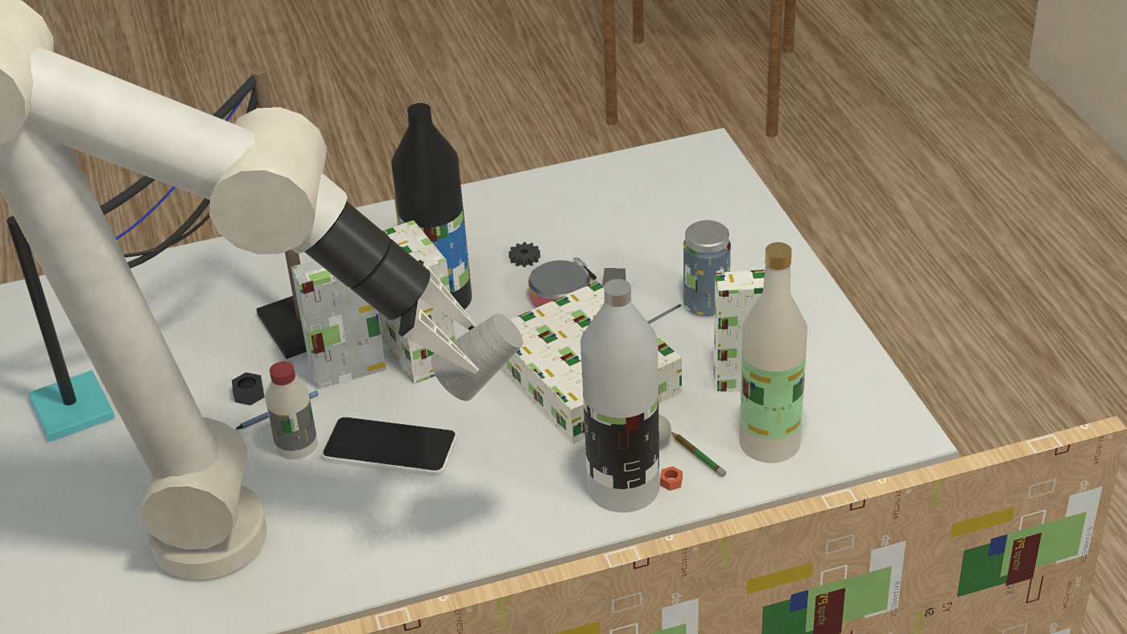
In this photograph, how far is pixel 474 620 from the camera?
1593 millimetres

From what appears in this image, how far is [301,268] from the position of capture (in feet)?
7.074

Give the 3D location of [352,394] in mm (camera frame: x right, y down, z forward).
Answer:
(-276, 102, 2233)

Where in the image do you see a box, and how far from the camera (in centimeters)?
(336, 327), 219.4 centimeters

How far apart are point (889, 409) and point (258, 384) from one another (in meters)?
0.815

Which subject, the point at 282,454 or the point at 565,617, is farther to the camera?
the point at 282,454

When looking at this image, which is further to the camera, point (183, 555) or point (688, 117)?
point (688, 117)

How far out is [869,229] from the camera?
3689mm

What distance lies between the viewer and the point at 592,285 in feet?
7.516

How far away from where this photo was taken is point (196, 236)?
377.8cm

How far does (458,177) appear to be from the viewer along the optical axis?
223.9 centimetres

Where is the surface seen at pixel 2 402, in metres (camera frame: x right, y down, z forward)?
(-0.740, 0.113, 2.251)

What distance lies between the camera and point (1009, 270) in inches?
140.11

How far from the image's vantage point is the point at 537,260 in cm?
243.1

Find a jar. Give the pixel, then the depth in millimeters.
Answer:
[703, 263], 2261 millimeters

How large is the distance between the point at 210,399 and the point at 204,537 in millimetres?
317

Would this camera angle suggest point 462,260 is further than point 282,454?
Yes

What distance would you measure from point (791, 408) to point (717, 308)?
0.164m

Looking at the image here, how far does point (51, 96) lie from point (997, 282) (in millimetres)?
2367
